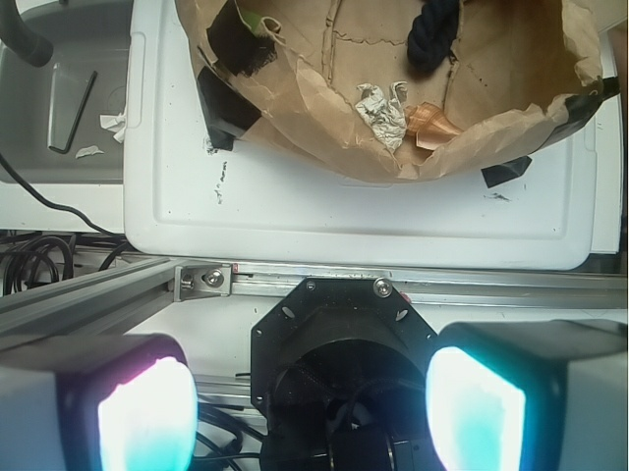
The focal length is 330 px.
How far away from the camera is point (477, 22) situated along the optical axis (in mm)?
258

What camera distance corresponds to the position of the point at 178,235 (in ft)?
0.892

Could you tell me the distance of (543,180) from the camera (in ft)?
0.861

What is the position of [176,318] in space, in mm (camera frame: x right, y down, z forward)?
(-107, 69, 281)

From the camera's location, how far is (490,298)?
270mm

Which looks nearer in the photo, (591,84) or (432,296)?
(591,84)

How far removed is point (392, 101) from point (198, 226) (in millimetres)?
181

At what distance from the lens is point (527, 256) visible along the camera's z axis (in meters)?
0.264

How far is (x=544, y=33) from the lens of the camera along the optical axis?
0.779 ft

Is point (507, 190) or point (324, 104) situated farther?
point (507, 190)

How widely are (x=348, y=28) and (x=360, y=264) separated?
0.655ft

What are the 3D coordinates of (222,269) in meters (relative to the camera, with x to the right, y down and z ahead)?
(-0.063, 0.024, 0.266)

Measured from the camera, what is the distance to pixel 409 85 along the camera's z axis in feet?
0.878

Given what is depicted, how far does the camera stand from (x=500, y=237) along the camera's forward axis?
265mm

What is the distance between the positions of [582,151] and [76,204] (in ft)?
1.477

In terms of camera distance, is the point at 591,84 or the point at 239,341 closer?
the point at 591,84

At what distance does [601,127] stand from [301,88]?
296 millimetres

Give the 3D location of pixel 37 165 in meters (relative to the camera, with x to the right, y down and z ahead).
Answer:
(-0.255, -0.073, 0.297)

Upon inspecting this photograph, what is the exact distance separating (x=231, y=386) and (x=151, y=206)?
16.9 centimetres

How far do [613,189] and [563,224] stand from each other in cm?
6.2

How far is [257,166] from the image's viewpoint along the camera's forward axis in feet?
0.883
